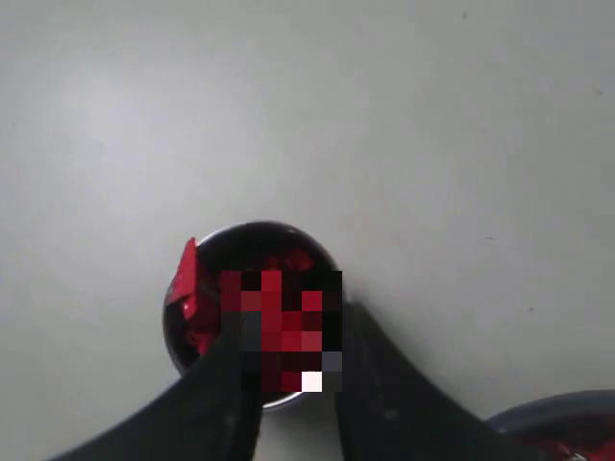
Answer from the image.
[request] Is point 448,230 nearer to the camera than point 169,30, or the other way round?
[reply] Point 448,230 is closest.
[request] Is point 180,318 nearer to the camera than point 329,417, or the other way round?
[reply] Point 180,318 is closest.
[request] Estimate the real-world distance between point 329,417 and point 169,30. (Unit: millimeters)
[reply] My estimate is 245mm.
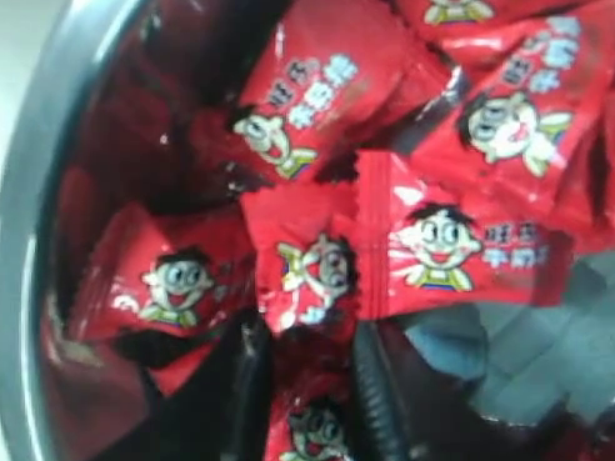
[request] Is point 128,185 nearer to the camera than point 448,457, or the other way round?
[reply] Point 448,457 is closest.
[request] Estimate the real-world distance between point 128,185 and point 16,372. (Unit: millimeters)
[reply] My estimate is 36mm.
